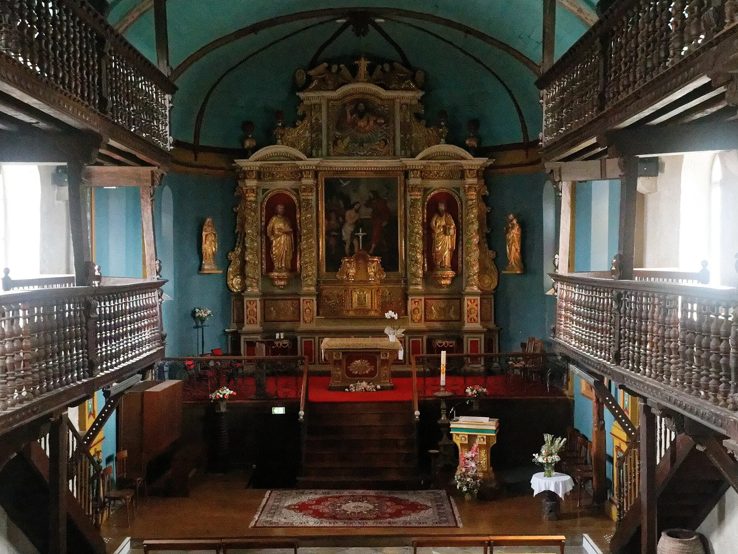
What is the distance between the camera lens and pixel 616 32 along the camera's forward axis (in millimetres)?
7938

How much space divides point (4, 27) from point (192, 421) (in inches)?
353

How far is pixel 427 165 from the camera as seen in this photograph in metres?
16.9

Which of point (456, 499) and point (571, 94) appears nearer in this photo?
point (571, 94)

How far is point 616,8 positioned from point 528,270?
31.4ft

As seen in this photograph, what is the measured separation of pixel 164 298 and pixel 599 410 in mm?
7698

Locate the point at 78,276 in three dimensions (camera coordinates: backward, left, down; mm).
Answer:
(-8179, 3077, -4)

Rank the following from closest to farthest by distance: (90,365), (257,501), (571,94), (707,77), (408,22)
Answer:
(707,77) < (90,365) < (571,94) < (257,501) < (408,22)

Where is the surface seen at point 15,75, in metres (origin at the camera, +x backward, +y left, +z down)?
(-6.14, 2.82, -1.60)

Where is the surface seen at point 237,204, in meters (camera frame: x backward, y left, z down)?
(-17.41, 2.98, -1.63)

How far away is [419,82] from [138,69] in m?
8.50

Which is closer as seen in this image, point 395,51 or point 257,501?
point 257,501

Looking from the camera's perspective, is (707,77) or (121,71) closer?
(707,77)

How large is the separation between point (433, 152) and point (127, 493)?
378 inches

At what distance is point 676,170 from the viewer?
10.9 m

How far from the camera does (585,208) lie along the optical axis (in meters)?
13.7

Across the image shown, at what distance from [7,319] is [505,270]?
12158 mm

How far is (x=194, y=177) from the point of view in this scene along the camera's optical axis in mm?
16690

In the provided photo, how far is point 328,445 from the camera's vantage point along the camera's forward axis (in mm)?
13222

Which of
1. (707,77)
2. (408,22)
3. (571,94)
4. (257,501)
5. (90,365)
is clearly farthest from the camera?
(408,22)

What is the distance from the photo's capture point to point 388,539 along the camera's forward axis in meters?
10.4

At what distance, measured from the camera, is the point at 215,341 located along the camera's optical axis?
1721 cm

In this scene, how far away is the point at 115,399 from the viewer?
32.6 feet
